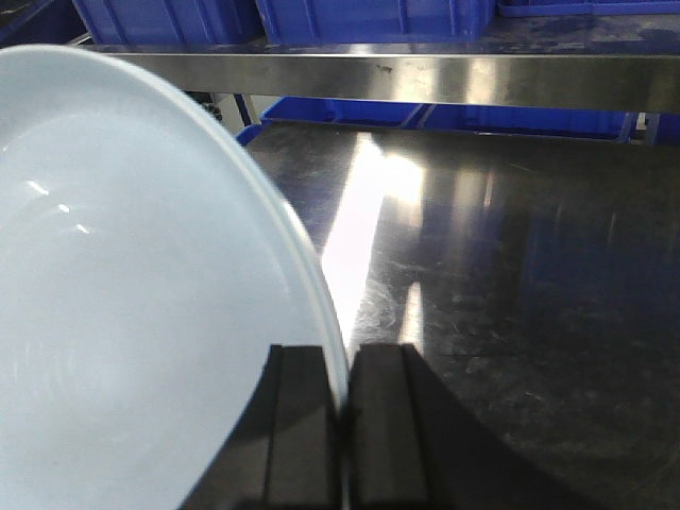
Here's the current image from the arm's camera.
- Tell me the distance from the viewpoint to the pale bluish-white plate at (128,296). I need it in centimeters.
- 17.0 cm
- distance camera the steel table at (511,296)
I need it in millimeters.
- 438 mm
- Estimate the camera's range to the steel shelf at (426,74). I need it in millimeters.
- 642 mm
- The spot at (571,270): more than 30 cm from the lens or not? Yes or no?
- yes
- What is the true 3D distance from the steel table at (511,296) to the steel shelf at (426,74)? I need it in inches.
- 12.7 in
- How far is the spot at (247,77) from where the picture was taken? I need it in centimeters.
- 80.9 cm
